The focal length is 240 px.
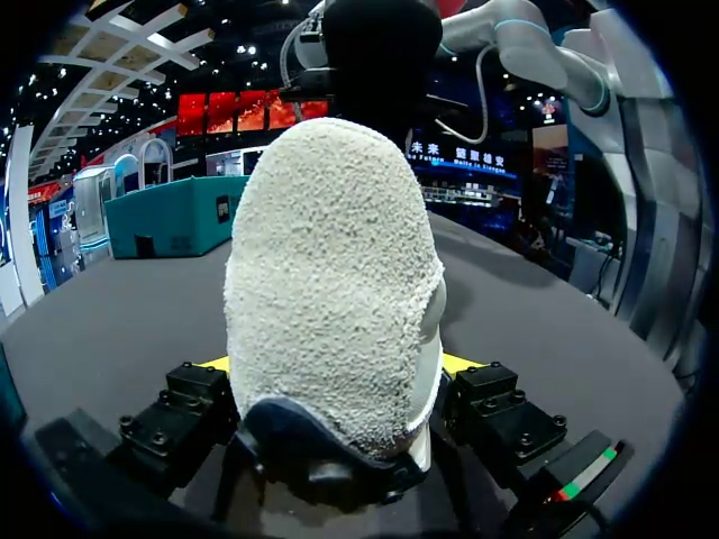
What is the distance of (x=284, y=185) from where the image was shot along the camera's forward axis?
52 millimetres

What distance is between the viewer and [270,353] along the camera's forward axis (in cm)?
5.0

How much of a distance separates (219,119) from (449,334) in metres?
5.453

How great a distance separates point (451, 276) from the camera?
292 mm

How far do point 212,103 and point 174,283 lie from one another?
5444 mm

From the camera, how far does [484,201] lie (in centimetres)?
244.6

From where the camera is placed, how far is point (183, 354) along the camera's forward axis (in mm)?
141

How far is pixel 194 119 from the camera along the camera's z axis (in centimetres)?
348.9

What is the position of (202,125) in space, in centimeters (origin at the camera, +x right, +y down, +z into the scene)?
(-313.1, -302.1, 358.4)

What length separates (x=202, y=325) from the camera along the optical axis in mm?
180

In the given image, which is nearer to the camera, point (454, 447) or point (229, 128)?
point (454, 447)

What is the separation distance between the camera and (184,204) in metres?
0.326

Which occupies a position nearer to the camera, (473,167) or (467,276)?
(467,276)

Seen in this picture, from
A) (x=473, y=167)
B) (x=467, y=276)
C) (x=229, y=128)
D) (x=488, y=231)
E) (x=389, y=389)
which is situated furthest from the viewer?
(x=229, y=128)

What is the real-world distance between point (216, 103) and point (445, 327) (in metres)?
5.623

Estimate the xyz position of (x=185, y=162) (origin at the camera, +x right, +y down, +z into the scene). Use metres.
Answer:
(-3.535, -2.274, 3.781)

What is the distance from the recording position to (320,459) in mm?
39

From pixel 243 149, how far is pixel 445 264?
4.941 meters

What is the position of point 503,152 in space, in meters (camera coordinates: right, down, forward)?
(1.904, -1.463, 2.266)

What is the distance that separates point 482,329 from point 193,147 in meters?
5.592

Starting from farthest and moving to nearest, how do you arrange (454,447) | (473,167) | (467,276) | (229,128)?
(229,128), (473,167), (467,276), (454,447)

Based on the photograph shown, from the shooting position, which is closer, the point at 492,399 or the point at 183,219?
the point at 492,399

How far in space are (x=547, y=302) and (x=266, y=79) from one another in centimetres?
551.7
